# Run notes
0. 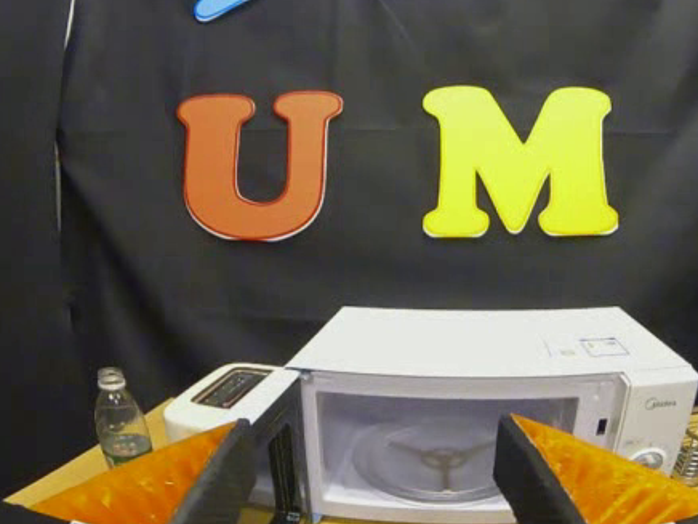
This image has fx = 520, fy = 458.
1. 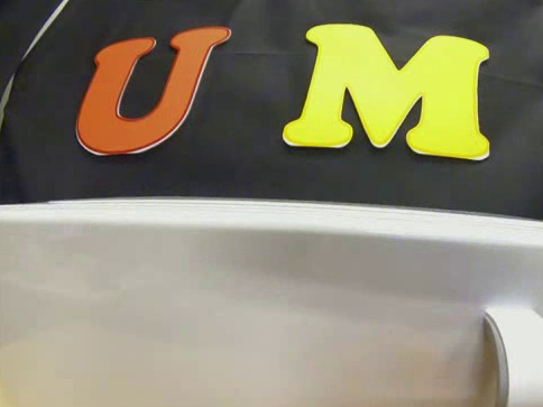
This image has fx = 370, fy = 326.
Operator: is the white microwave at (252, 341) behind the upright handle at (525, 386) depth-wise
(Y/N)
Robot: Y
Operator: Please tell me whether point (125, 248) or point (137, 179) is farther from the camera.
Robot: Point (137, 179)
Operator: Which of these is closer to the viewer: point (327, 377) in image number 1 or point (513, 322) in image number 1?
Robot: Point (513, 322) in image number 1
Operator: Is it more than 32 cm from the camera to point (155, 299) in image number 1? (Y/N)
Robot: N
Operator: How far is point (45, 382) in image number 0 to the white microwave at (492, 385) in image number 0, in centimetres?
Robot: 88.3 cm
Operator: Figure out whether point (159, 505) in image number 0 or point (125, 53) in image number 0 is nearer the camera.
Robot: Point (159, 505) in image number 0
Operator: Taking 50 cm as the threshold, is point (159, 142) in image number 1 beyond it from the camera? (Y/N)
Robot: Y
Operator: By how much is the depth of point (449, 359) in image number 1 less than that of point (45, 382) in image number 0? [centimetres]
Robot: 77.9 cm
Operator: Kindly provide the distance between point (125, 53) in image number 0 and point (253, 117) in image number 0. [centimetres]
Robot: 32.4 cm
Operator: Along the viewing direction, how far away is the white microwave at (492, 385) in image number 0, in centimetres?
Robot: 42.7 cm
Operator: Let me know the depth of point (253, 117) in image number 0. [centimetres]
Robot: 84.9 cm
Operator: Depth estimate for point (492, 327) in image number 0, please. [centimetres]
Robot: 59.9 cm
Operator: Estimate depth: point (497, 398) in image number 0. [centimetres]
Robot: 43.2 cm
